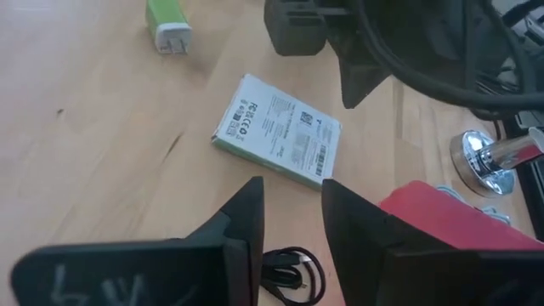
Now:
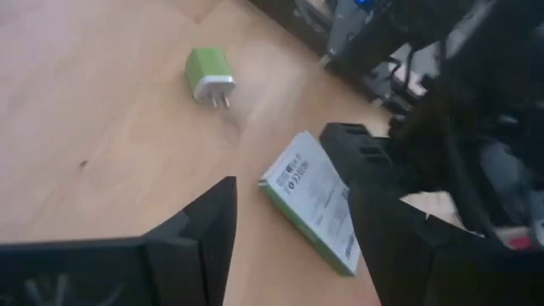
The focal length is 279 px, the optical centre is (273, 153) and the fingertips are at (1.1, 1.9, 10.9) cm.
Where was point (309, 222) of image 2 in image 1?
[269, 157]
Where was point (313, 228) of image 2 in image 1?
[275, 161]
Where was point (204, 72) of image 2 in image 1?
[158, 21]
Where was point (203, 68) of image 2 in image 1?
[157, 16]
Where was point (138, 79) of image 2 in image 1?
[105, 38]
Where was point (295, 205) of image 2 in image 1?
[251, 147]
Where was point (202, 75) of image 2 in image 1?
[157, 23]
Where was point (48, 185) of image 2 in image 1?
[31, 129]
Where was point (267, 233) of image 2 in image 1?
[228, 174]
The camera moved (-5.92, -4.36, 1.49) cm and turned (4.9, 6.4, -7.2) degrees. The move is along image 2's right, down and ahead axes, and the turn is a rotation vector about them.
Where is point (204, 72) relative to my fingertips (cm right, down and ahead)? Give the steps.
Match in image 1: (158, 21)
Lens distortion: small
With the camera's turn undone = (158, 21) rotated by (-4.9, -6.4, 7.2) degrees = (142, 28)
Shift in x = 142 - 204 = -62 px
Pixels from centre = 142 - 273 = -131 px
Depth = (focal length · move right - pixels from centre · move ahead) / shift = (279 · (-5.92) - (-131) · 1.49) / (-62) = (-1651.68 - (-195.19)) / (-62) = -1456.49 / (-62) = 23.5 cm
Right of the camera = (x - centre x) · depth / focal length = (204 - 273) · 23.5 / 279 = -5.8 cm
Down from the camera = (y - centre y) · depth / focal length = (72 - 153) · 23.5 / 279 = -6.8 cm
From the fingertips = (right, down, depth) - fingertips = (-5.8, -6.8, 23.5) - (1.1, 1.9, 10.9) = (-6.9, -8.7, 12.6) cm
Would closing now pinch that exact spot? no
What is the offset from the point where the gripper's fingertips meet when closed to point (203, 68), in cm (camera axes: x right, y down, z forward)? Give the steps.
Match in image 1: (157, 16)
Lens distortion: small
With the camera's turn undone = (157, 16) rotated by (-4.9, -6.4, 7.2) degrees = (141, 23)
Shift in x = 141 - 203 = -62 px
Pixels from centre = 141 - 273 = -132 px
Depth = (focal length · move right - pixels from centre · move ahead) / shift = (279 · (-5.92) - (-132) · 1.49) / (-62) = (-1651.68 - (-196.68)) / (-62) = -1455 / (-62) = 23.5 cm
Right of the camera = (x - centre x) · depth / focal length = (203 - 273) · 23.5 / 279 = -5.9 cm
Down from the camera = (y - centre y) · depth / focal length = (68 - 153) · 23.5 / 279 = -7.2 cm
From the fingertips = (right, down, depth) - fingertips = (-5.9, -7.2, 23.5) - (1.1, 1.9, 10.9) = (-7.0, -9.1, 12.6) cm
Would closing now pinch that exact spot? no
